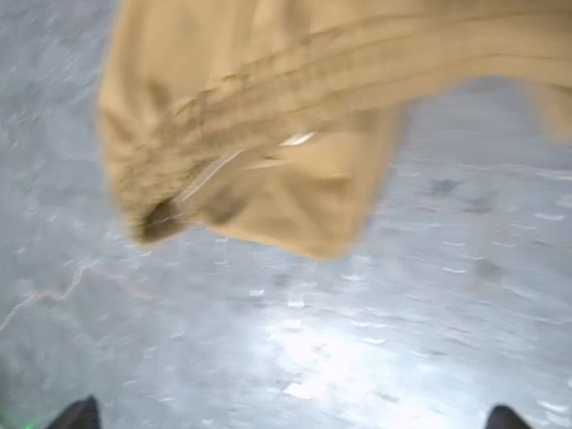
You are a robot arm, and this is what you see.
The spot at pixel (514, 287) has a depth from the camera of 9.5 inches.
The spot at pixel (206, 82) has a depth from the camera of 10.2 inches.
The spot at pixel (365, 177) has a depth from the camera of 10.4 inches.
The spot at pixel (242, 409) has a depth from the camera of 13.0 inches.
